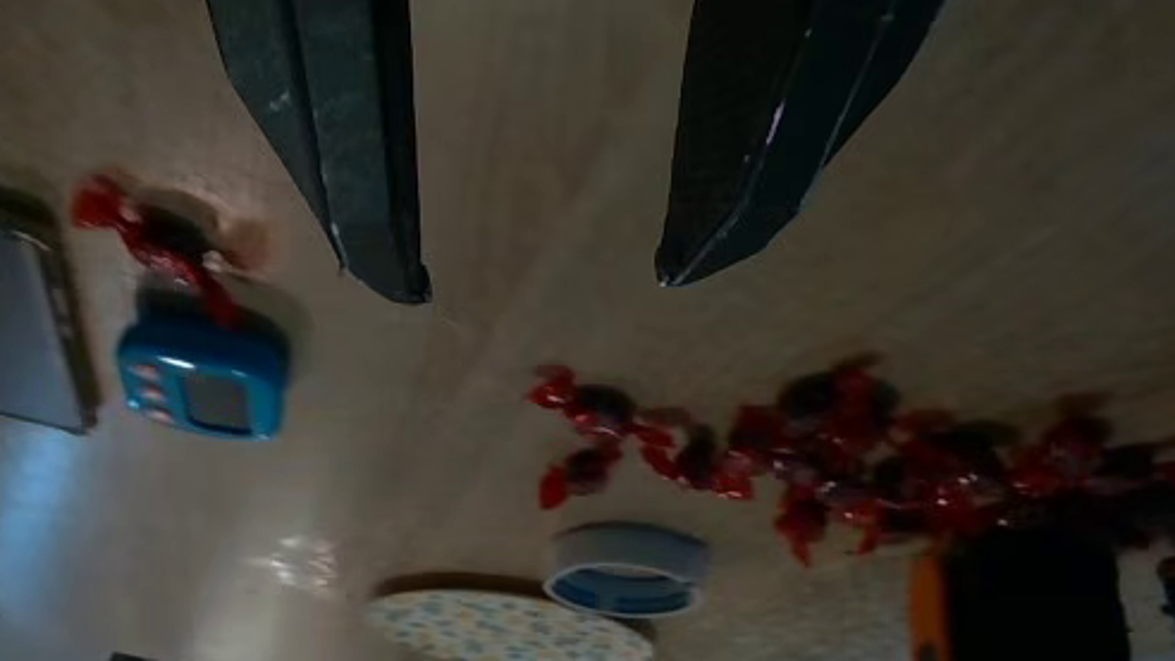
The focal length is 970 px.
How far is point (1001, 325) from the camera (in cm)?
27.0
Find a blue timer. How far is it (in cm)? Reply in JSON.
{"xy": [199, 378], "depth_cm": 33.5}
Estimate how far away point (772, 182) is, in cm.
8.1
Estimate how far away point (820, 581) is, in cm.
47.5
